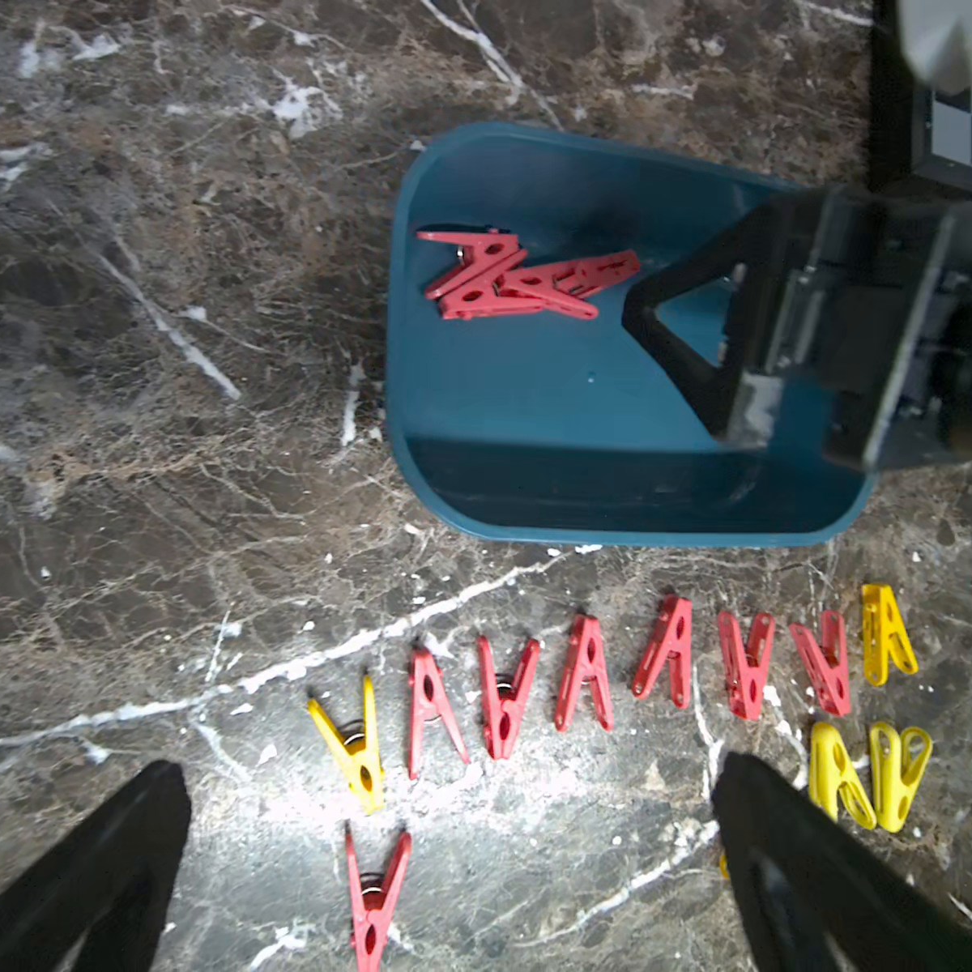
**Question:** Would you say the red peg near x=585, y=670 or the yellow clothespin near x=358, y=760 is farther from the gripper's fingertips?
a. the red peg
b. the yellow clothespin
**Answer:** a. the red peg

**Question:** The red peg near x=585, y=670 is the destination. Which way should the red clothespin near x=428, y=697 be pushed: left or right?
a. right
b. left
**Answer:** a. right

